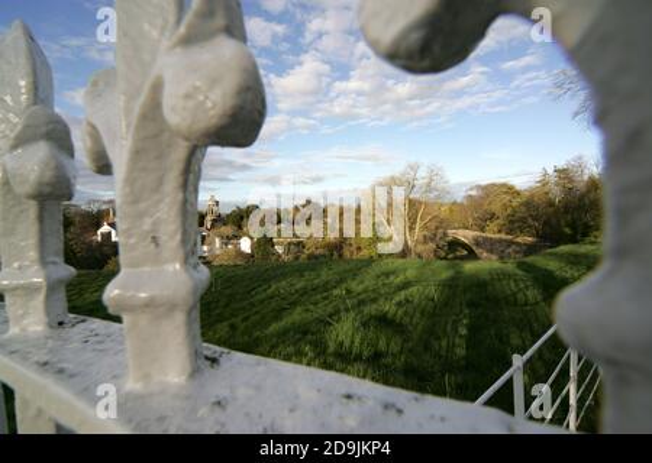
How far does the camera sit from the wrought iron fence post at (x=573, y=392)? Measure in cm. It's about 340.8 centimeters away.
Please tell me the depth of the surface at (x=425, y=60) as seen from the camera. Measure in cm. Around 105.8 centimeters.
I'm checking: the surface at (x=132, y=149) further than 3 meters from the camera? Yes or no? no
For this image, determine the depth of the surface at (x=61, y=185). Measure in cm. Around 161.1 centimeters.
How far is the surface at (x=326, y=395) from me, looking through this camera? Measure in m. 1.323 meters or so.
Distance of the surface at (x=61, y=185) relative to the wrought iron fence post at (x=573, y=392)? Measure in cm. My estimate is 318.6 centimeters.
